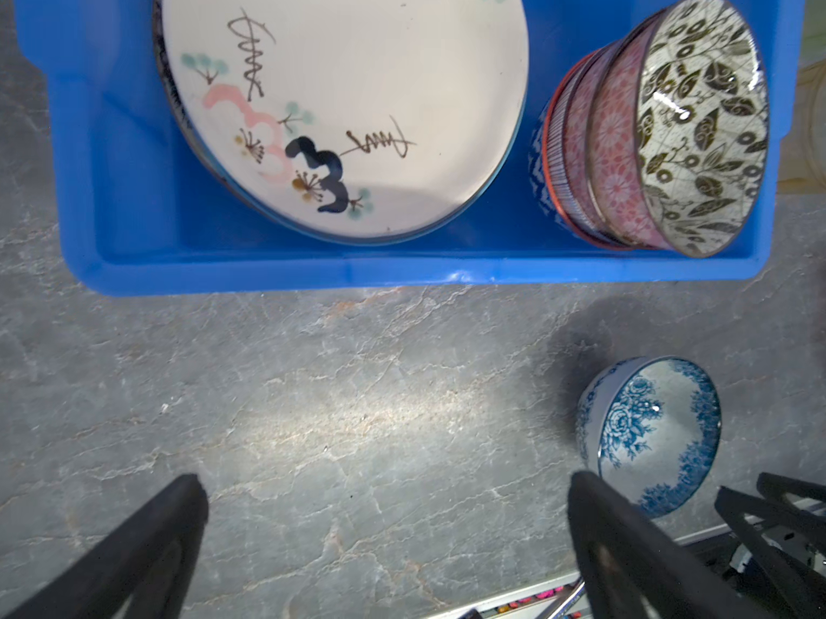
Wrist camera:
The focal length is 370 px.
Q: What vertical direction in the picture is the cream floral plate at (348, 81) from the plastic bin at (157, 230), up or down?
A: Up.
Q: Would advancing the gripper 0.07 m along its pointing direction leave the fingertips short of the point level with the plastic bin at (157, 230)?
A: Yes.
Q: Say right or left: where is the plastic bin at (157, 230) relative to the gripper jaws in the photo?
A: Left.
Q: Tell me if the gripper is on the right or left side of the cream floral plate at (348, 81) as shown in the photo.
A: Right.
